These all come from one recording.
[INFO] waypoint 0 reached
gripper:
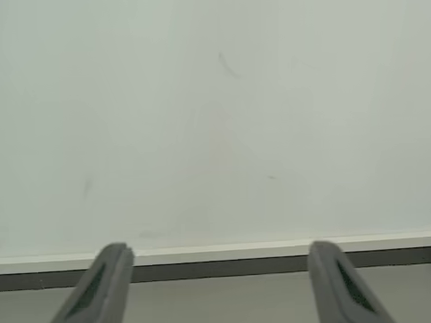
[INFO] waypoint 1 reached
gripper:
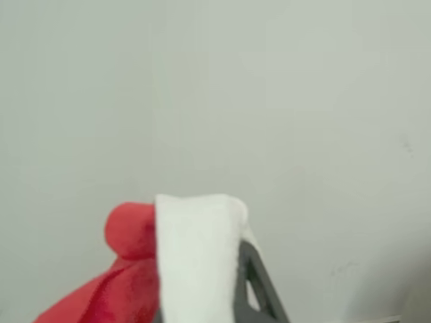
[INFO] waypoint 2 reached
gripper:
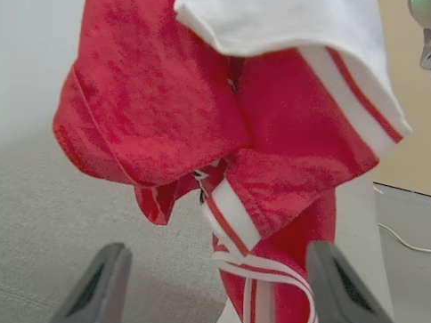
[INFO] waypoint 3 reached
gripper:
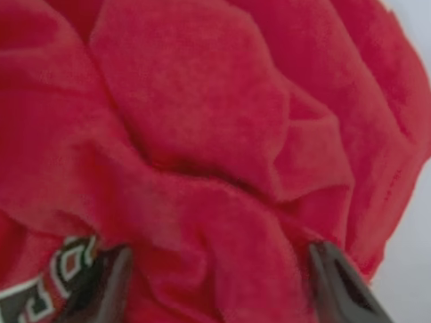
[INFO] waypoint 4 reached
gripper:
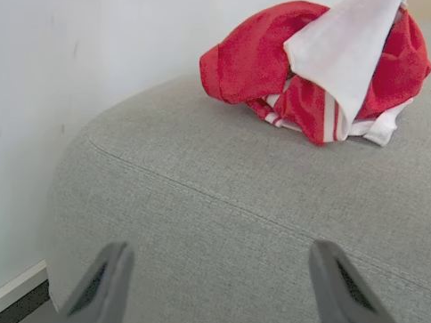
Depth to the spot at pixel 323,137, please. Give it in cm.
From where the picture was taken, the spot at pixel 323,137 is about 37.7 centimeters away.
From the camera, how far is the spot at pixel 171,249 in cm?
The range from the camera to the spot at pixel 171,249 is 35.2 centimeters.
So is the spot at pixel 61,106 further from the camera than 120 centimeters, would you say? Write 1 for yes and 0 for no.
0
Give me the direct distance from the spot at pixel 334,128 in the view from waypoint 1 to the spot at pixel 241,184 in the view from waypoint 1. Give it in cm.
The real-world distance between the spot at pixel 334,128 in the view from waypoint 1 and the spot at pixel 241,184 in the view from waypoint 1 is approximately 15.8 centimeters.
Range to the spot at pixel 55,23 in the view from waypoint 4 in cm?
The spot at pixel 55,23 in the view from waypoint 4 appears at a camera distance of 51.3 centimeters.
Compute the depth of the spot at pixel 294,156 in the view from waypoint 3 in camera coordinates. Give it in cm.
The spot at pixel 294,156 in the view from waypoint 3 lies at roughly 10.3 centimeters from the camera.
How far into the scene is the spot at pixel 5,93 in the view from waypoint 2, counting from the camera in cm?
The camera is separated from the spot at pixel 5,93 in the view from waypoint 2 by 75.5 centimeters.
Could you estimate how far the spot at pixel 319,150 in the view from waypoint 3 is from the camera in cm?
In camera coordinates, the spot at pixel 319,150 in the view from waypoint 3 has a depth of 10.4 centimeters.
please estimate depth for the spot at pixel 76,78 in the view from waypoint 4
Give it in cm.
From where the picture was taken, the spot at pixel 76,78 in the view from waypoint 4 is about 56.9 centimeters away.
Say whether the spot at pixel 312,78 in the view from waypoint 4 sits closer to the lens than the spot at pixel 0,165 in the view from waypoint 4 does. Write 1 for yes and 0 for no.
1
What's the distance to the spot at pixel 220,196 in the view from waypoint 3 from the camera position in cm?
The spot at pixel 220,196 in the view from waypoint 3 is at a depth of 9.6 centimeters.
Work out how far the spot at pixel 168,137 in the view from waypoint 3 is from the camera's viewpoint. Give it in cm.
Looking through the camera, the spot at pixel 168,137 in the view from waypoint 3 is about 10.0 centimeters away.
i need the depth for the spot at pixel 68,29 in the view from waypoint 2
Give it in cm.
The spot at pixel 68,29 in the view from waypoint 2 has a depth from the camera of 89.6 centimeters.
